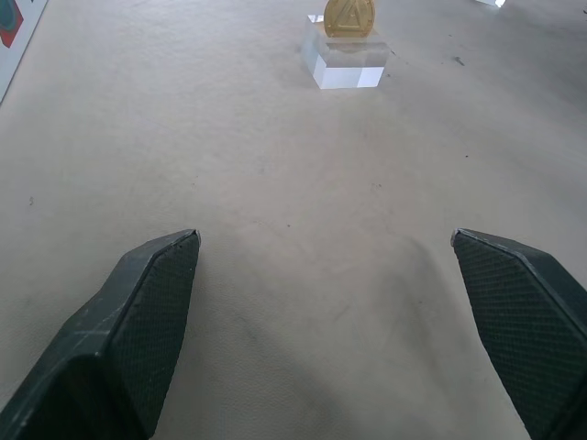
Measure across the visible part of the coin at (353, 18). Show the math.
Actual size ≈ 2.2 cm
Endpoints: (324, 18), (373, 18)
Size in the image = 373 − 324 = 49 px
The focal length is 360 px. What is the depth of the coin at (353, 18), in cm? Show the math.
Distance = focal length × actual size / size in the image = 360 × 2.2 / 49 = 16.2 cm
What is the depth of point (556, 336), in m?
0.061
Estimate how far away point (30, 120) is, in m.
0.118
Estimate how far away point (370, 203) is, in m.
0.121
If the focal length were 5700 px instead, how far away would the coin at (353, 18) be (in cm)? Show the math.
Distance = focal length × actual size / size in the image = 5700 × 2.2 / 49 = 255.9 cm
